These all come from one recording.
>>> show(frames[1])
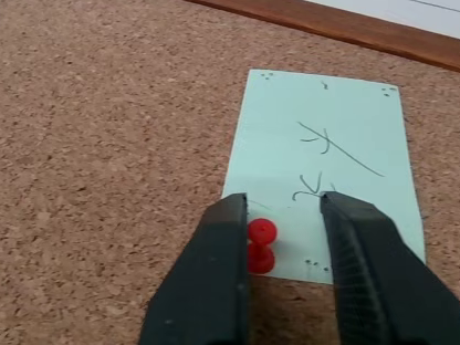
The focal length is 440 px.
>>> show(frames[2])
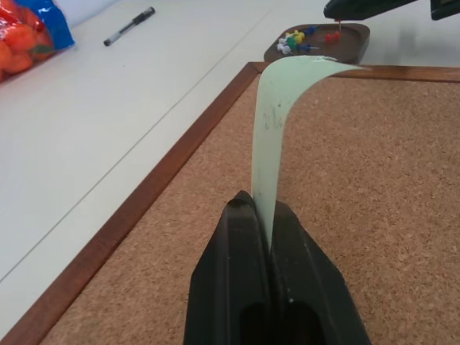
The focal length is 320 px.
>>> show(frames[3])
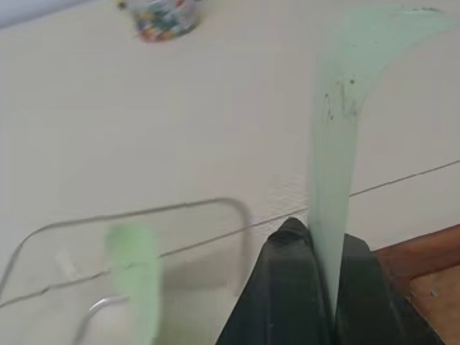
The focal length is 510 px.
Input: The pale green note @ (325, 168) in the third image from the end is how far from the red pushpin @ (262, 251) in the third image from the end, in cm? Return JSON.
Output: {"result_cm": 3.5}
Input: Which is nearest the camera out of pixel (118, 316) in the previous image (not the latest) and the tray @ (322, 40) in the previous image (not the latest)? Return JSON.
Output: {"result": "pixel (118, 316) in the previous image (not the latest)"}
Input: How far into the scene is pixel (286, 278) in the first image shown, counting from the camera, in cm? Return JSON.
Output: {"result_cm": 10.1}
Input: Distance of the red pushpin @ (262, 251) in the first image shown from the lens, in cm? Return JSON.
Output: {"result_cm": 10.0}
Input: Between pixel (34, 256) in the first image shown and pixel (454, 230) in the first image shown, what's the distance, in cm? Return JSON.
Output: {"result_cm": 10.4}
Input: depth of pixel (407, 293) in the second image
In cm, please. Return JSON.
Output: {"result_cm": 12.1}
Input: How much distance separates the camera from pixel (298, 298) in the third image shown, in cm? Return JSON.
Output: {"result_cm": 6.7}
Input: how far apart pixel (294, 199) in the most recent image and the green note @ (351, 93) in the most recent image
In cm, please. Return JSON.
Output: {"result_cm": 19.8}
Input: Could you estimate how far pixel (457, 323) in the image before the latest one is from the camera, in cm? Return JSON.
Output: {"result_cm": 11.0}
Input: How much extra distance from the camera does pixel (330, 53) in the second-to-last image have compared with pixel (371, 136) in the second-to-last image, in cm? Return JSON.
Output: {"result_cm": 9.2}
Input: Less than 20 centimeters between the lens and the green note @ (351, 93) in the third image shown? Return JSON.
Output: {"result": true}
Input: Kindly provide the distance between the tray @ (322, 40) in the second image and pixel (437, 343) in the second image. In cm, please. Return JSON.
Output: {"result_cm": 27.2}
